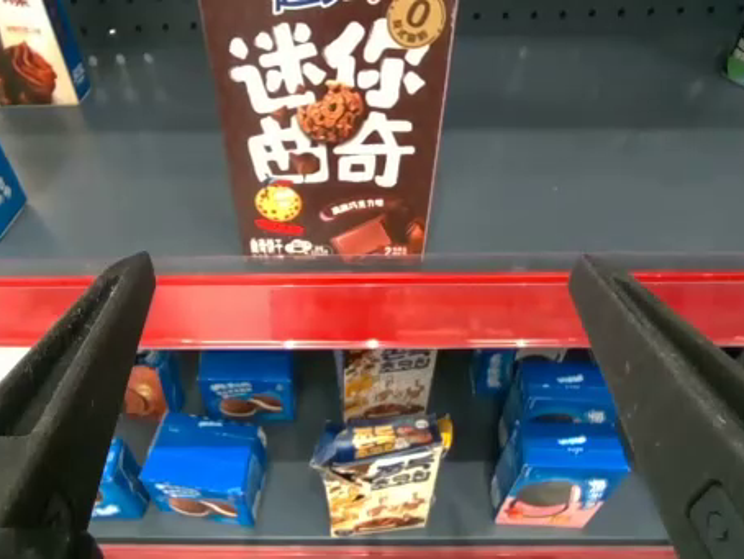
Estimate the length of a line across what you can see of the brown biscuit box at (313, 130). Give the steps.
Real span ≈ 8.9 cm
Opposite edges: (225, 130), (440, 130)
Span in pixels = 440 - 225 = 215 px
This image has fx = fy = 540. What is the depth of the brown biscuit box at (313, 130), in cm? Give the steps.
Distance = focal length * real span / span in pixels = 540 * 8.9 / 215 = 22.4 cm
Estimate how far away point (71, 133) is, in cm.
36.7
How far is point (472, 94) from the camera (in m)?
0.385
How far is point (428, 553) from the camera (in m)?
0.576
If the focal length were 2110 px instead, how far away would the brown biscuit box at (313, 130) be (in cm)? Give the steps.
Distance = focal length * real span / span in pixels = 2110 * 8.9 / 215 = 87.3 cm
